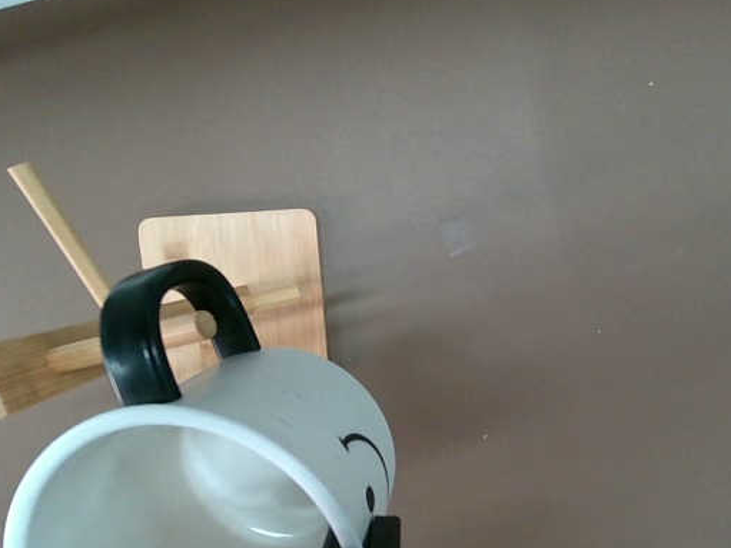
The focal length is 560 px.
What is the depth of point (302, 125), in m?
0.491
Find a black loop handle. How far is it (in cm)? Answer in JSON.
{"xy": [136, 365], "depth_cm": 13.1}
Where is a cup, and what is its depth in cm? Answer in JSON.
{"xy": [211, 487], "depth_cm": 21.4}
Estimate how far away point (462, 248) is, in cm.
50.8
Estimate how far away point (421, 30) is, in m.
0.481
